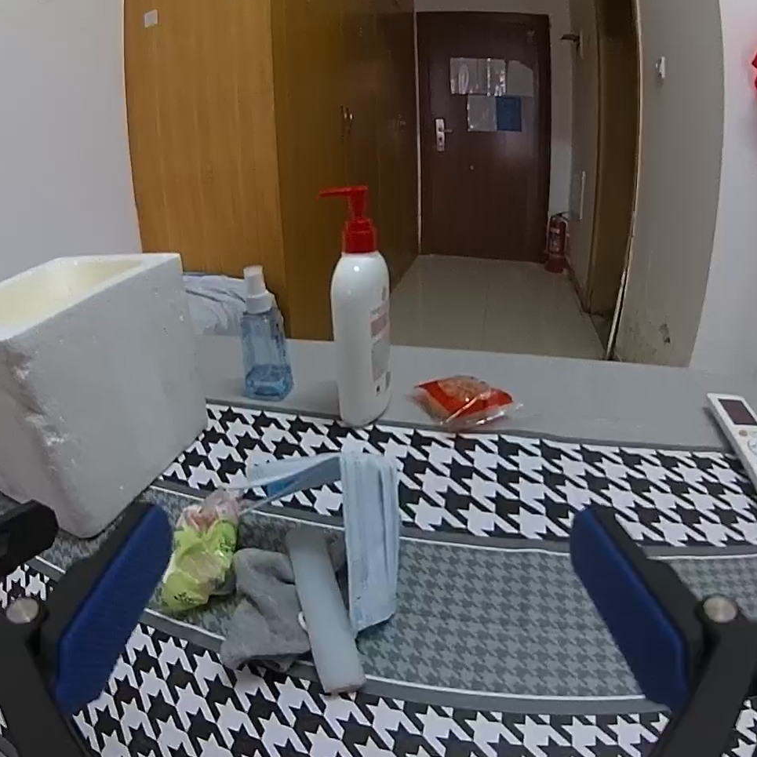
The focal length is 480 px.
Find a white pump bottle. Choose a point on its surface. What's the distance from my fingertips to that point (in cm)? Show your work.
Where the fingertips would meet: pixel (373, 501), depth ≈ 12.9 cm
White pump bottle: pixel (363, 337), depth ≈ 38.2 cm
Forward = object depth - fingertip depth = 38.2 - 12.9 = 25.3 cm
Right of the fingertips ≈ -0.6 cm
Down from the fingertips ≈ -6.1 cm
Straight-line distance = sqrt(forward^2 + right^2 + down^2) = sqrt(25.3^2 + (-0.6)^2 + (-6.1)^2) = 26.0 cm
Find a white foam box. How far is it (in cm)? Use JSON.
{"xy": [71, 376], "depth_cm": 26.4}
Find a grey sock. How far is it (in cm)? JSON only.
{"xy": [260, 600], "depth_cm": 22.8}
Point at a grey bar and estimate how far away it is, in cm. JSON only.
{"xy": [326, 608], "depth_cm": 23.0}
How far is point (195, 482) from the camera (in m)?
0.355
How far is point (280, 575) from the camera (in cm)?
25.5
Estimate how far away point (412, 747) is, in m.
0.172
